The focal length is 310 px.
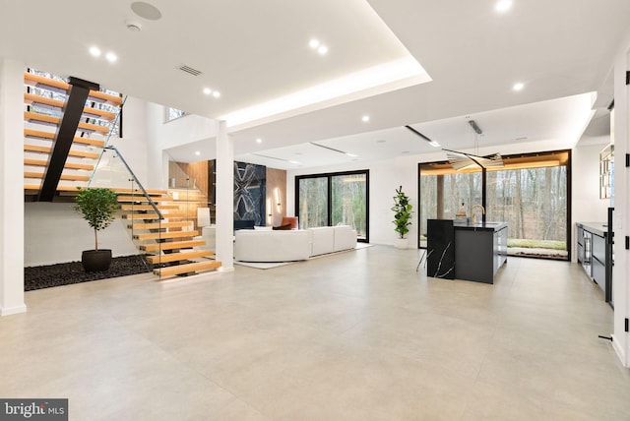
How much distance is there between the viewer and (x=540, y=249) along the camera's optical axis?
26.3 ft

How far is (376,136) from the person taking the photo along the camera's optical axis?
7.56 metres

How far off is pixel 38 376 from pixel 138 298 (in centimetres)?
207

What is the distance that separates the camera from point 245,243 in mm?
7133

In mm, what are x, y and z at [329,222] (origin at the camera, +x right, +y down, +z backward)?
(563, 486, -12414)

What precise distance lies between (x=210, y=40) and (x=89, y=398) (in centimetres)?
334

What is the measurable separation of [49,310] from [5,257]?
800 millimetres

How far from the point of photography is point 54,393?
2.09 meters

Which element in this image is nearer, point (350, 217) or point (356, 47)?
point (356, 47)

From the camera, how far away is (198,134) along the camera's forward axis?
24.5 ft

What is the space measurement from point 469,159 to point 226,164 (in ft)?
15.5

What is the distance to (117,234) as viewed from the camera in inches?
322

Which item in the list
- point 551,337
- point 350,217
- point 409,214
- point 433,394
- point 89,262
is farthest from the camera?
point 350,217

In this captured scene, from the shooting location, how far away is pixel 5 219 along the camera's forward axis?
3723 mm

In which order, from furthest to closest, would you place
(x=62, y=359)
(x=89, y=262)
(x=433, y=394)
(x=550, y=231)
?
1. (x=550, y=231)
2. (x=89, y=262)
3. (x=62, y=359)
4. (x=433, y=394)

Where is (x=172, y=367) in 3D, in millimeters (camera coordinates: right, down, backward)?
(-1102, 1217, -2438)

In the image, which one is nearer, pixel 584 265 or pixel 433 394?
pixel 433 394

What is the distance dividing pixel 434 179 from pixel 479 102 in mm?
5603

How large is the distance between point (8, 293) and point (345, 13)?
16.0 ft

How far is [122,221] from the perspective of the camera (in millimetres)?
7512

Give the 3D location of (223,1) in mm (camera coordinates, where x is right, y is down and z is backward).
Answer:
(-790, -1816, -2730)

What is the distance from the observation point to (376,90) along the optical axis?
4.17 meters

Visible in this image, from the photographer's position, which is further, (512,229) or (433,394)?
(512,229)
